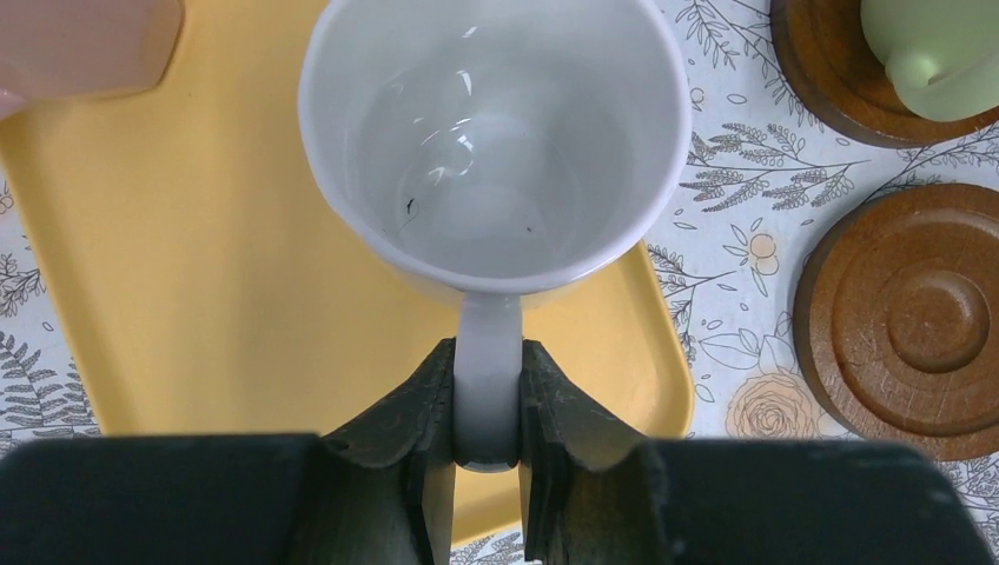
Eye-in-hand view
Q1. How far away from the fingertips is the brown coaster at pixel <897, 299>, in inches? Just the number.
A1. 7

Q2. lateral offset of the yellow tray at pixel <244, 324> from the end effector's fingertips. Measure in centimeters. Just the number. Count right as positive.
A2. -10

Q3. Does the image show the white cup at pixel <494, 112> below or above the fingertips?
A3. Above.

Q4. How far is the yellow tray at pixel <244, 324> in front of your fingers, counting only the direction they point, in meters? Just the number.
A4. 0.04

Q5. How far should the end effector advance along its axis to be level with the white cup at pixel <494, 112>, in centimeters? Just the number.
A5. 4

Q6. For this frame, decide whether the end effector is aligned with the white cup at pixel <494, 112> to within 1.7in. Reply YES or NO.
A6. NO.

